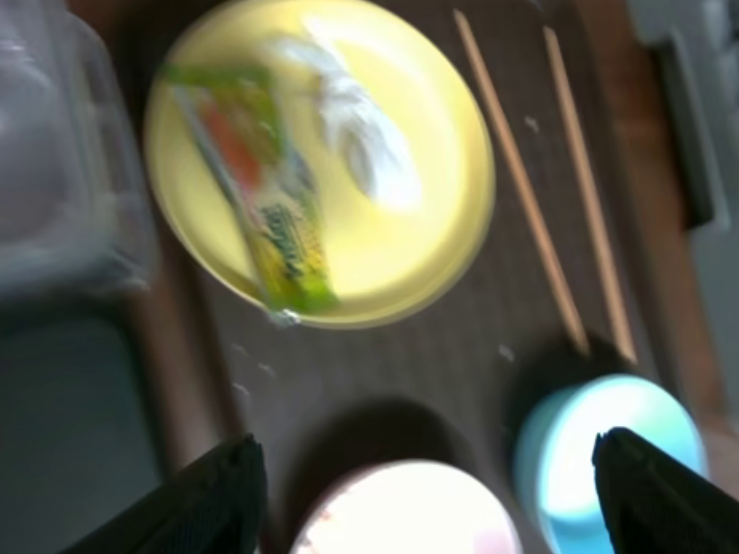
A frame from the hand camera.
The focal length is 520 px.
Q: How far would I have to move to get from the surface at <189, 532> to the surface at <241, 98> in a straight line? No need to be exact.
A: 246 mm.
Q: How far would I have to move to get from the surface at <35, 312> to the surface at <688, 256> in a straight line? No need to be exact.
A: 417 mm.
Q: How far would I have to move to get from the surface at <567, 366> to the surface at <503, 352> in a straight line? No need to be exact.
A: 49 mm.
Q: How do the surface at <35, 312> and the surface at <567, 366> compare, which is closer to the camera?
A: The surface at <35, 312>.
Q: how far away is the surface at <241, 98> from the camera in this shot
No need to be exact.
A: 279 mm.
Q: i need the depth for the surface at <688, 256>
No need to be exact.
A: 375 mm.
